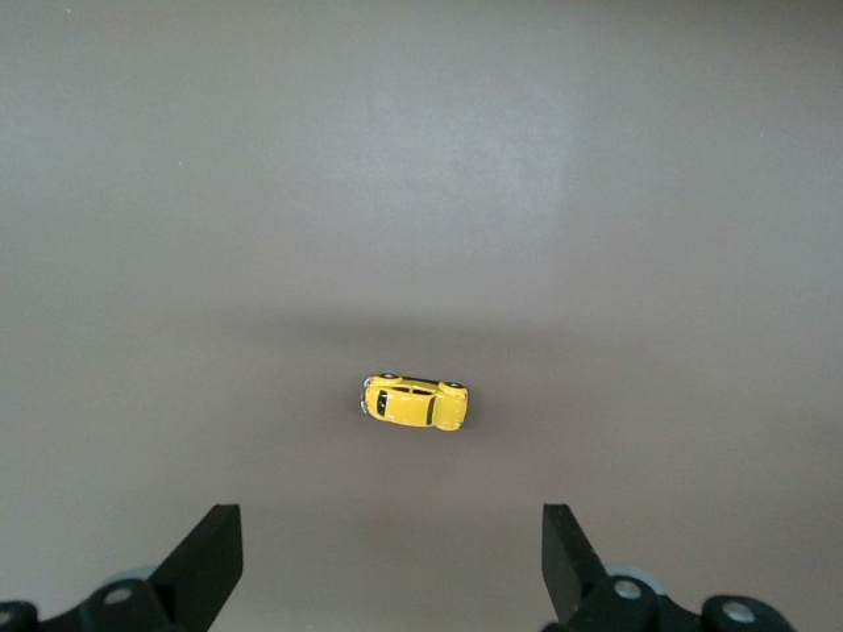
Along the gripper's forward direction, how far do the fingertips have left to the yellow beetle car at x=416, y=402?
A) 0.34 metres B) 0.19 metres
-> A
